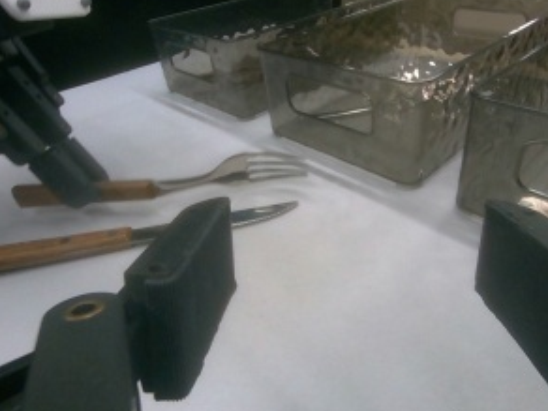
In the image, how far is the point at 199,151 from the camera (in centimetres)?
36.1

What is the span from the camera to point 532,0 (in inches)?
14.55

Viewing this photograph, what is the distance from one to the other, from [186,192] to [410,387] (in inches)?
8.11

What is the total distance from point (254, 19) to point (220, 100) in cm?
18.4

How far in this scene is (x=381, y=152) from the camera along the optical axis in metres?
0.28

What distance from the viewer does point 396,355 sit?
0.589 feet

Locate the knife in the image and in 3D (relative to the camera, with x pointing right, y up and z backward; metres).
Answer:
[109, 241], at (-0.099, -0.022, -0.260)

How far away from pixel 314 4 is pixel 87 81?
0.34 m

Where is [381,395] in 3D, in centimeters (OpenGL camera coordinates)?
(4.5, -7.9, -16.6)

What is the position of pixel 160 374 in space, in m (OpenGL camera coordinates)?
(-0.019, -0.029, -0.072)

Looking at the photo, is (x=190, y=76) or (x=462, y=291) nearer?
(x=462, y=291)

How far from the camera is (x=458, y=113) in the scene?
10.81 inches

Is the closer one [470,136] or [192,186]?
[470,136]

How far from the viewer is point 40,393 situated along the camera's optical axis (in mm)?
52

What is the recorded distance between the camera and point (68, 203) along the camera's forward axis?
285mm

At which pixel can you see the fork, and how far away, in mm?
(222,173), 311 mm

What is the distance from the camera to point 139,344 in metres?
0.07

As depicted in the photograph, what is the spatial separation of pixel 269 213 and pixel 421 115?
11.6 cm

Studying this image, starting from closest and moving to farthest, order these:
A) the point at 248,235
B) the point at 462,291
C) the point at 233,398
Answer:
the point at 233,398
the point at 462,291
the point at 248,235
